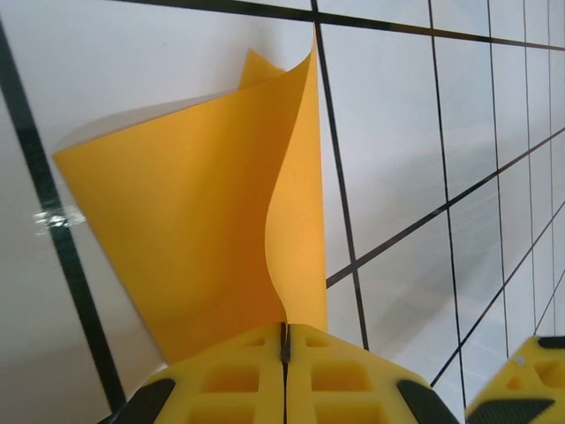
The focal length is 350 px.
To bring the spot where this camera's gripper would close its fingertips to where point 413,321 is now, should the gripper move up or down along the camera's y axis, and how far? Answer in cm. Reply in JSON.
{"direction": "down", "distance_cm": 2.4}

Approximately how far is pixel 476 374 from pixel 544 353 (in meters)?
0.158

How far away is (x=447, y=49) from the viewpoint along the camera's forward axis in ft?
0.678

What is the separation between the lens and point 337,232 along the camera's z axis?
0.142m

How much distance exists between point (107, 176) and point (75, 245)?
0.017 metres

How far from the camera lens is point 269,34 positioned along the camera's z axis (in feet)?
0.376

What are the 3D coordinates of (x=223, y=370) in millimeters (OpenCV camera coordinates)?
(-12, 32, 70)

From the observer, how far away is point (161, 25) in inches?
3.55

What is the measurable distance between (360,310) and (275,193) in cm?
7.6

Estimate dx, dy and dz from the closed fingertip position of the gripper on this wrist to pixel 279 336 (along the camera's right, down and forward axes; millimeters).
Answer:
(-2, -6, -12)

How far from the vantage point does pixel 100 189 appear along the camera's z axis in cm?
8.1

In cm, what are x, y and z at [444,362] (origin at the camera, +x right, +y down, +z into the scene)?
(10.4, 9.4, 22.0)

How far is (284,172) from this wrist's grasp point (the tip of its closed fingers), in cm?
5.1

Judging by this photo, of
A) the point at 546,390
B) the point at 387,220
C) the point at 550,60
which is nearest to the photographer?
the point at 546,390

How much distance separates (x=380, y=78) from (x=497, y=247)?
20.3 cm

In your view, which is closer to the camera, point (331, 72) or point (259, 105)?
point (259, 105)

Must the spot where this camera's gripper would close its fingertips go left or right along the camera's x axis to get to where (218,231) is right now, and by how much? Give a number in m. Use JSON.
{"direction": "left", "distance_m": 0.020}

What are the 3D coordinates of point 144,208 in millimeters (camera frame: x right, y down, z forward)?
(-35, -1, 89)

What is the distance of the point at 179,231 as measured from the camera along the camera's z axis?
9.6 cm

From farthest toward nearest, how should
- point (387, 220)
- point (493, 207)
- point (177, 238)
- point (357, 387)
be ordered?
point (493, 207) > point (387, 220) > point (177, 238) > point (357, 387)

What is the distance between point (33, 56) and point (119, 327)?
0.207 ft

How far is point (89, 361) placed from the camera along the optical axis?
0.081 m

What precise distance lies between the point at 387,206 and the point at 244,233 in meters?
0.086

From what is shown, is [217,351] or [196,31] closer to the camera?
[217,351]

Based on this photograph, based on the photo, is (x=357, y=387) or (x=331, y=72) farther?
(x=331, y=72)

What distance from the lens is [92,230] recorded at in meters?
0.081

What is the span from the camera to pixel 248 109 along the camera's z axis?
108 mm
